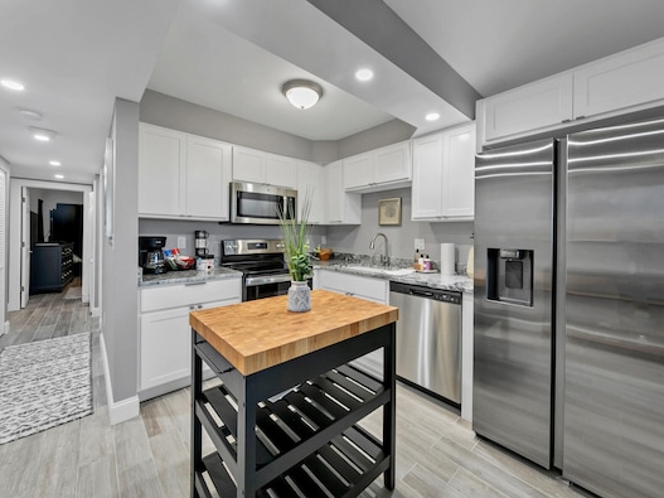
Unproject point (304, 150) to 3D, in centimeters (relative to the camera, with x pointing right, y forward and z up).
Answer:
(-37, 414, 135)

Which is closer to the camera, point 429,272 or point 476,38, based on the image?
point 476,38

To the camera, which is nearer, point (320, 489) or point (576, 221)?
point (320, 489)

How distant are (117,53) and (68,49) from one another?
0.79 ft

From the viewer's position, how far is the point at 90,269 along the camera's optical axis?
216 inches

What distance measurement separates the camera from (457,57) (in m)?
2.06

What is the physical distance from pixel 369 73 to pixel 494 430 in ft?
7.88

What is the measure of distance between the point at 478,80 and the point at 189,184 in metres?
2.67

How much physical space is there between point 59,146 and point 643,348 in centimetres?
510

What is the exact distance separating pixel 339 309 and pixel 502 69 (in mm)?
2136

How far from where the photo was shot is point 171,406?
2.38 m

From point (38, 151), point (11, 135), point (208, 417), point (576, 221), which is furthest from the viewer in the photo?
point (38, 151)

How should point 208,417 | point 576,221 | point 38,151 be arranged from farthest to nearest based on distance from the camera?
1. point 38,151
2. point 576,221
3. point 208,417

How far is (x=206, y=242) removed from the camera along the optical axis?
3318 mm

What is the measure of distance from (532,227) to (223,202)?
2.74 meters

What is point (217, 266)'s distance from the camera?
3391 mm

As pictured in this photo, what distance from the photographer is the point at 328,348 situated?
1255 millimetres

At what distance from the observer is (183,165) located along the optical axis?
9.44 feet

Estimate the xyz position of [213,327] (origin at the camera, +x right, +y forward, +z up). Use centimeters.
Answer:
(-49, 124, -32)

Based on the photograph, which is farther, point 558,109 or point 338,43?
point 558,109

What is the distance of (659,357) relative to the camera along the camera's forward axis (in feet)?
4.53

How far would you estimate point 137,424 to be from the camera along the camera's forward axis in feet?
7.10

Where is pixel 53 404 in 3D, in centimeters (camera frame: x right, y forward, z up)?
(-220, 241, -122)
